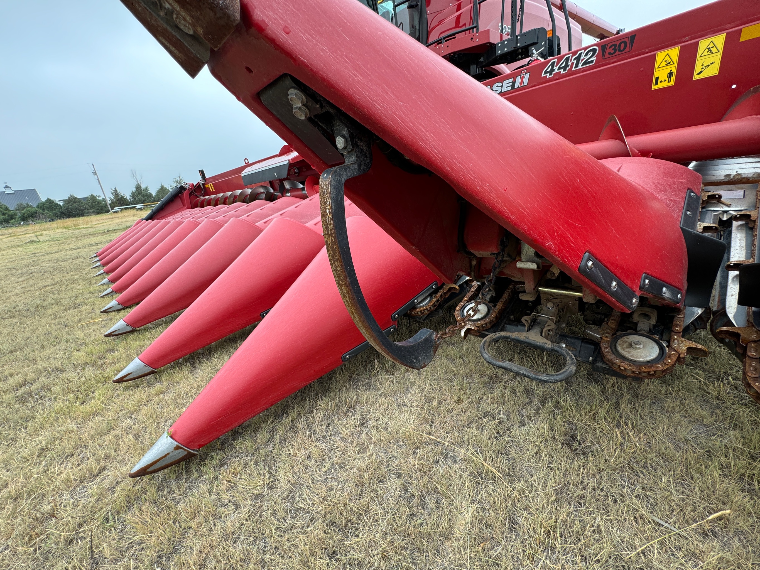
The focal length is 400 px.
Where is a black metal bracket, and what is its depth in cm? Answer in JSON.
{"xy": [342, 252], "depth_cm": 68.2}
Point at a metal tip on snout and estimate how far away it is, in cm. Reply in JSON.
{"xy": [162, 457], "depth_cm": 109.4}
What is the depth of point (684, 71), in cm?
133.3
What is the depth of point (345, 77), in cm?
65.5
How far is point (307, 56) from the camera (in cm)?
64.0
